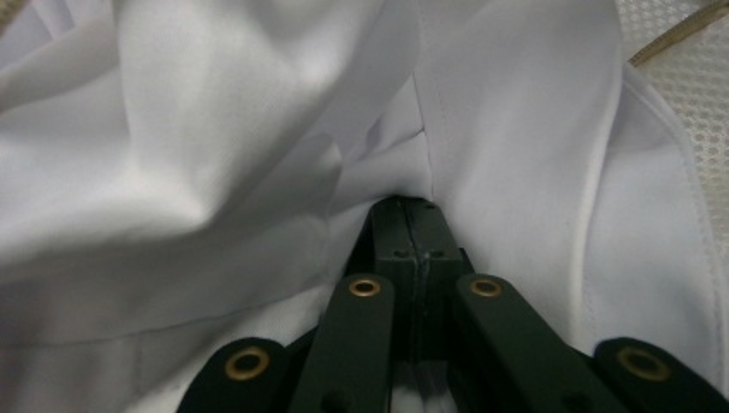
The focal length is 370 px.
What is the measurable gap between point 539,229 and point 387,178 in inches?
1.76

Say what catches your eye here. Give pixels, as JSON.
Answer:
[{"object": "white garment", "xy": [215, 154]}]

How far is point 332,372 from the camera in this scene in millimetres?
53

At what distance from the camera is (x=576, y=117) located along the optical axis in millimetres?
119

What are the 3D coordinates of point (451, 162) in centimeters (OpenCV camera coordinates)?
(2.6, -1.3, 11.2)

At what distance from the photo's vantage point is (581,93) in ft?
0.398

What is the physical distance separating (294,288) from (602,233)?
0.290 feet

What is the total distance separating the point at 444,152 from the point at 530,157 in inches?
1.07

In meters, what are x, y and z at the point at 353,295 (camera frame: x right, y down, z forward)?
(-0.002, 0.016, 0.069)

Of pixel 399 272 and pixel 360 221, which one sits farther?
pixel 360 221

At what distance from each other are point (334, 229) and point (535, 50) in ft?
0.288

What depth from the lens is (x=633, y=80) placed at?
0.419 ft

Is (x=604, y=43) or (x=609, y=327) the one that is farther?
(x=604, y=43)

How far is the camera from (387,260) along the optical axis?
0.078 m

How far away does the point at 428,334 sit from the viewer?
3.15 inches

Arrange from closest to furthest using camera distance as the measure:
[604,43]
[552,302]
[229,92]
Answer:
[229,92] < [552,302] < [604,43]

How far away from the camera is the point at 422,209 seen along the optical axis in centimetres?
9.8

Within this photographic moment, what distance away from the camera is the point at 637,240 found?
108mm
